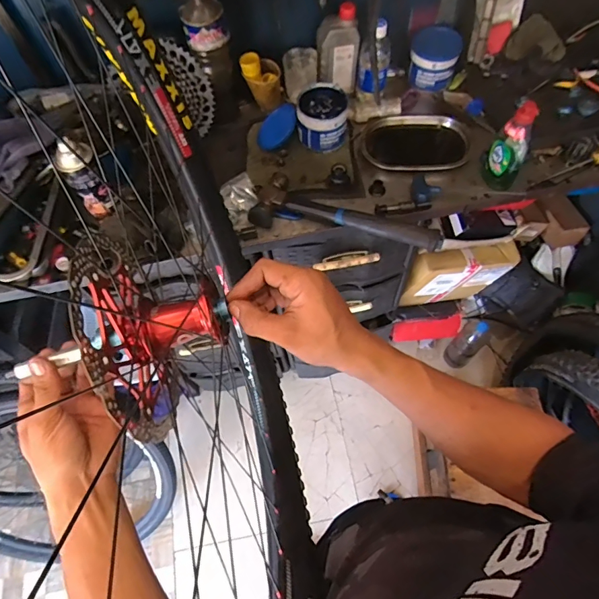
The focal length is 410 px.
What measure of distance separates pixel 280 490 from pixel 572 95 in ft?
3.007

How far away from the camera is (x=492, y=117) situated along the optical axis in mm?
913

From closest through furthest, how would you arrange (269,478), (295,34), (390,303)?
(269,478)
(295,34)
(390,303)

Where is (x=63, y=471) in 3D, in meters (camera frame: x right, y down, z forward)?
(-0.210, 0.153, 0.369)

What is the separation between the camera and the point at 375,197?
2.668ft

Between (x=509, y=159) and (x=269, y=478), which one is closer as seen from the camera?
(x=269, y=478)

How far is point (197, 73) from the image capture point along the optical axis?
31.23 inches

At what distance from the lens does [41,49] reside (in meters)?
0.773

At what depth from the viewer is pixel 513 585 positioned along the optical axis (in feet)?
0.759

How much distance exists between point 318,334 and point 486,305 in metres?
1.182

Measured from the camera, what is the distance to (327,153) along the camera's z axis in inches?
33.68

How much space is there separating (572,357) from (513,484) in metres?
0.868

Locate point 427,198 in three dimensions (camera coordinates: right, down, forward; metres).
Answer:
(0.237, -0.186, 0.765)

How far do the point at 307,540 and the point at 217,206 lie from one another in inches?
19.69

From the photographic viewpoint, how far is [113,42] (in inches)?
16.86

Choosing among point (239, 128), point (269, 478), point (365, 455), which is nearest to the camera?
point (269, 478)

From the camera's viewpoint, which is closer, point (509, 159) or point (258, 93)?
point (509, 159)

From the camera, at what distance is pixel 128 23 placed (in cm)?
43.0

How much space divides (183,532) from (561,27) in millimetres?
1729

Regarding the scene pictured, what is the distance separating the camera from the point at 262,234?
777mm

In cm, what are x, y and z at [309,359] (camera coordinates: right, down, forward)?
(0.9, 5.4, 37.2)

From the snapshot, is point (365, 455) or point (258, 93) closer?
point (258, 93)

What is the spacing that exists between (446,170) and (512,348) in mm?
910
